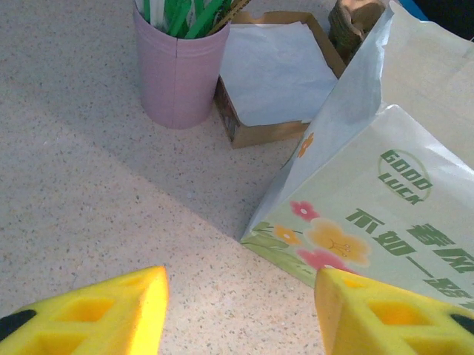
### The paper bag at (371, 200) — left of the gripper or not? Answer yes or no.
no

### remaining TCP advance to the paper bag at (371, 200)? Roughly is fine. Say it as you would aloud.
eight centimetres

